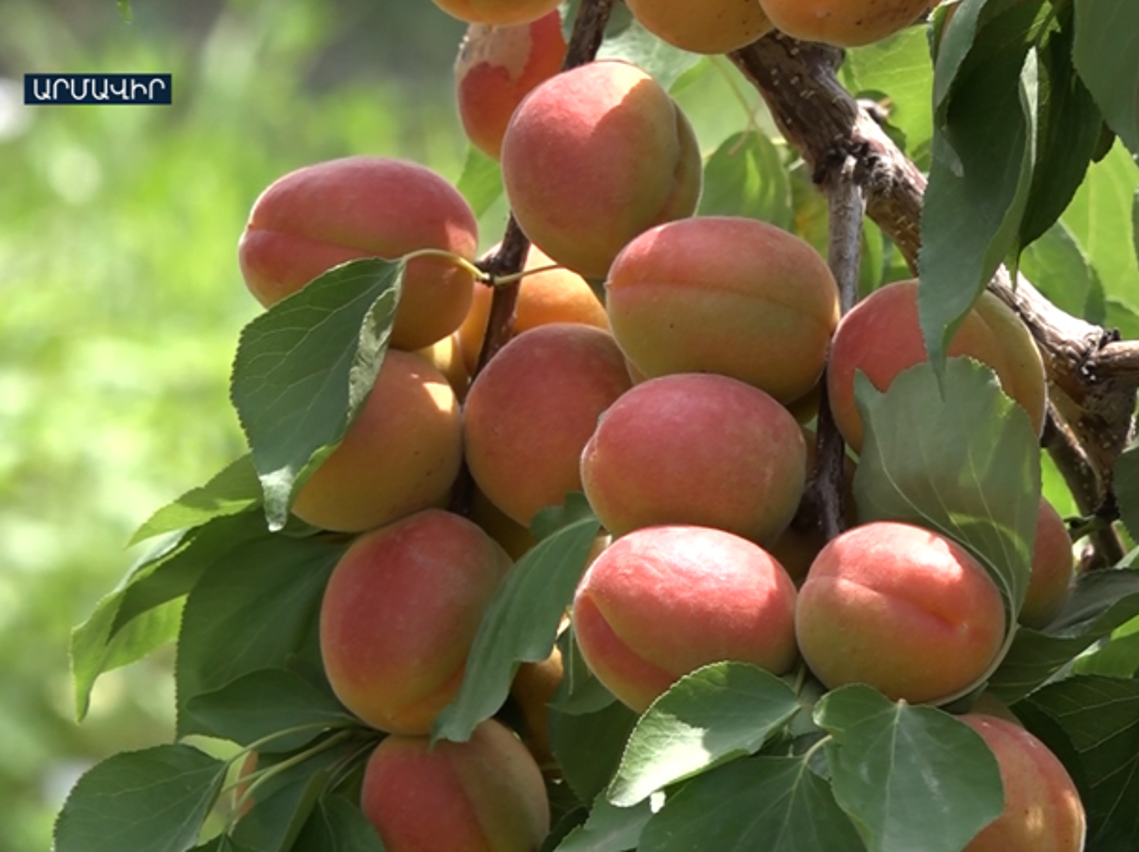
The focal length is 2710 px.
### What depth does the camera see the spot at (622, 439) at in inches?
22.2

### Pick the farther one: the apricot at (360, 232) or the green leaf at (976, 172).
apricot

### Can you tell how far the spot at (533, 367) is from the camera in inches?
25.2

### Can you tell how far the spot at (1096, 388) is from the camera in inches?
26.8

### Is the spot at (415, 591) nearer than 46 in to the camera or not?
Yes.

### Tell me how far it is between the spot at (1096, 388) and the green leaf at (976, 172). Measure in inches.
6.2

